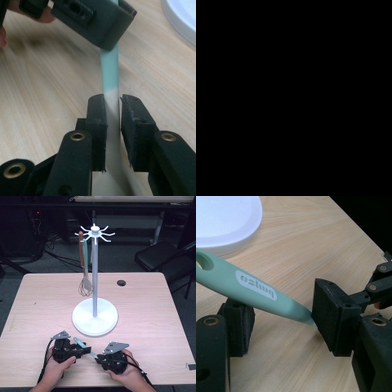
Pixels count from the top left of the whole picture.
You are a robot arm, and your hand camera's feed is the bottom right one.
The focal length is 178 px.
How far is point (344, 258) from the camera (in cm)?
28.6
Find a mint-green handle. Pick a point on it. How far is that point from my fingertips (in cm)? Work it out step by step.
Where the fingertips would meet: at (287, 297), depth ≈ 11.2 cm
Mint-green handle: at (238, 282), depth ≈ 7.4 cm
Ahead = object depth - fingertip depth = 7.4 - 11.2 = -3.8 cm
Right of the fingertips ≈ -2.4 cm
Down from the fingertips ≈ -0.7 cm
Total distance = √(ahead² + right² + down²) = √((-3.8)² + (-2.4)² + (-0.7)²) = 4.5 cm
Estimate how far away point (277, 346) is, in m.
0.135
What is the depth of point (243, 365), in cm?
11.4
